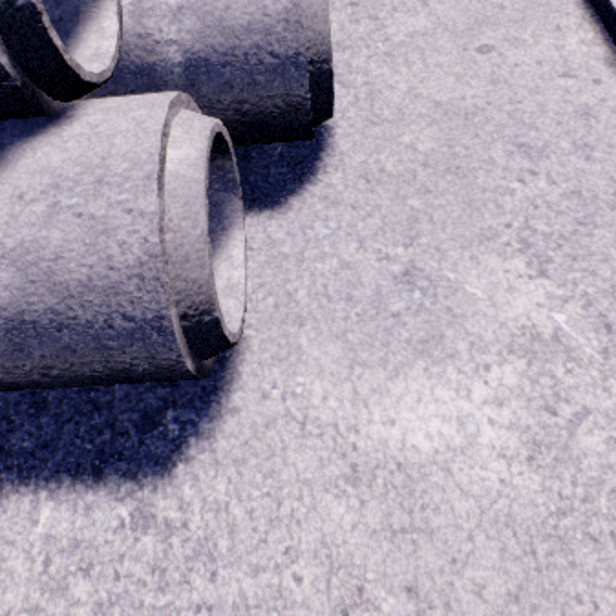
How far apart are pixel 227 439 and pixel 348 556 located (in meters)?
0.57

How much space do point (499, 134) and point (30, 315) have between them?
7.59 ft

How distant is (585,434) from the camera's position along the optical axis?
2181mm

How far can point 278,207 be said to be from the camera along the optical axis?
277 cm

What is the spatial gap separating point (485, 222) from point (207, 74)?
1395 mm

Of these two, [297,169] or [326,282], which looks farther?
[297,169]

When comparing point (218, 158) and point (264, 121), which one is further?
point (264, 121)

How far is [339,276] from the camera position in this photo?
256cm

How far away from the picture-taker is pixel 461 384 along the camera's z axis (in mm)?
2296

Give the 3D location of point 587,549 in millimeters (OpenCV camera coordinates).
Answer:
(875, 735, 2020)

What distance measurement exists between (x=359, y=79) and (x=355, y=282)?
134 centimetres

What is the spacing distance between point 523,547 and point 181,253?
1431 millimetres

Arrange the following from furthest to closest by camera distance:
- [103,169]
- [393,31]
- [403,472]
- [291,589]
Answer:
1. [393,31]
2. [403,472]
3. [291,589]
4. [103,169]

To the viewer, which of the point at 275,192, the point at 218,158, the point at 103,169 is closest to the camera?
the point at 103,169

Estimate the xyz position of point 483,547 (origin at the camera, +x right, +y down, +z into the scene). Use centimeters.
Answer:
(56, 74, 204)

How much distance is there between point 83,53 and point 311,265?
1.28 meters

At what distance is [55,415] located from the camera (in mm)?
2354

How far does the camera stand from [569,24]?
10.7 feet

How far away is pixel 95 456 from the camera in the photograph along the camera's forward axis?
227cm

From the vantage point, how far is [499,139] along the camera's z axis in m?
2.87

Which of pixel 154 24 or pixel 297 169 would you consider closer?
pixel 154 24

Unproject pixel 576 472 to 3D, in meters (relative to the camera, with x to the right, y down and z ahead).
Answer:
(0.90, 0.53, 2.13)

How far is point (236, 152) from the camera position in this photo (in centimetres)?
297
